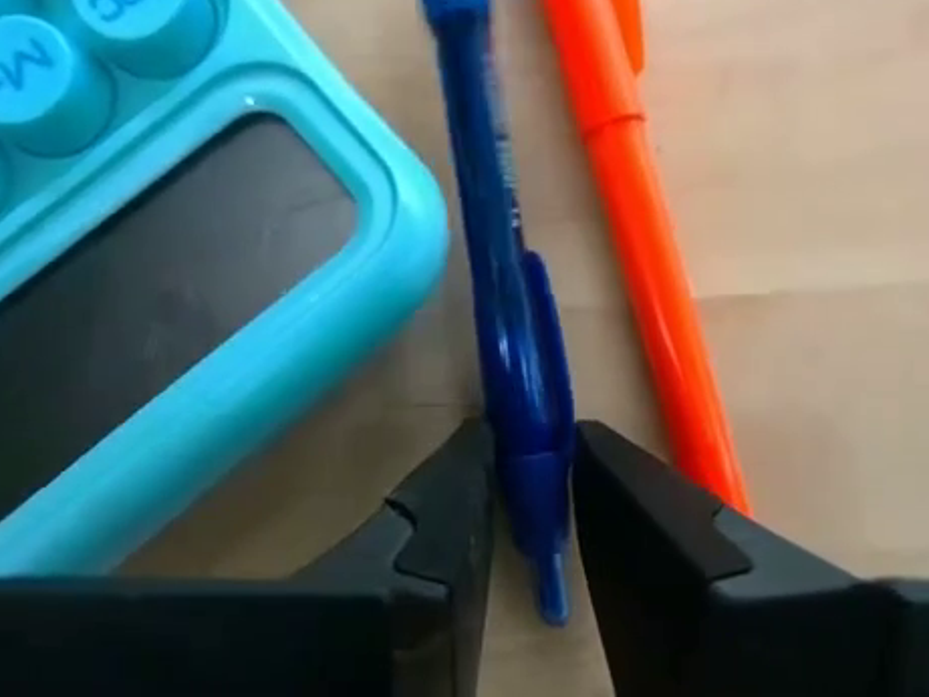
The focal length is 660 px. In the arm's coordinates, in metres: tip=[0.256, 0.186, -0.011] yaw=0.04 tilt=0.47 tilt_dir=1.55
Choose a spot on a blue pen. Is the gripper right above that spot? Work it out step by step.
Blue pen: at (500, 297)
Spot straight below the gripper: (544, 453)
Offset right in the image ≈ -0.007 m
Offset up in the image ≈ 0.024 m
Image right, in the arm's axes = (cos(yaw), sin(yaw)) = (cos(0.04), sin(0.04)) = (0.999, 0.040)
Image up, in the arm's axes = (-sin(yaw), cos(yaw)) = (-0.040, 0.999)
Move = offset right * image right + offset up * image up = -0.007 * (0.999, 0.040) + 0.024 * (-0.040, 0.999) = (-0.008, 0.024) m
Target = tip + move = (0.256, 0.186) + (-0.008, 0.024) = (0.248, 0.210) m
Length of the move = sqrt((-0.008)^2 + 0.024^2) = 0.025 m
Lined up (within 0.02 m)? 0.025 >= 0.02, so no
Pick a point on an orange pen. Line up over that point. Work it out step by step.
Orange pen: at (641, 256)
Spot straight below the gripper: (544, 453)
Offset right in the image ≈ 0.017 m
Offset up in the image ≈ 0.033 m
Image right, in the arm's axes = (cos(yaw), sin(yaw)) = (cos(0.04), sin(0.04)) = (0.999, 0.040)
Image up, in the arm's axes = (-sin(yaw), cos(yaw)) = (-0.040, 0.999)
Move = offset right * image right + offset up * image up = 0.017 * (0.999, 0.040) + 0.033 * (-0.040, 0.999) = (0.016, 0.034) m
Target = tip + move = (0.256, 0.186) + (0.016, 0.034) = (0.272, 0.220) m
Length of the move = sqrt(0.016^2 + 0.034^2) = 0.038 m
Lined up already (within 0.02 m)? 0.038 >= 0.02, so no
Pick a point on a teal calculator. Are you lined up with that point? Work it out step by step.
Teal calculator: at (79, 274)
Spot straight below the gripper: (544, 453)
Offset right in the image ≈ -0.067 m
Offset up in the image ≈ 0.027 m
Image right, in the arm's axes = (cos(yaw), sin(yaw)) = (cos(0.04), sin(0.04)) = (0.999, 0.040)
Image up, in the arm's axes = (-sin(yaw), cos(yaw)) = (-0.040, 0.999)
Move = offset right * image right + offset up * image up = -0.067 * (0.999, 0.040) + 0.027 * (-0.040, 0.999) = (-0.068, 0.024) m
Target = tip + move = (0.256, 0.186) + (-0.068, 0.024) = (0.188, 0.210) m
Length of the move = sqrt((-0.068)^2 + 0.024^2) = 0.072 m
Lined up (within 0.02 m)? 0.072 >= 0.02, so no
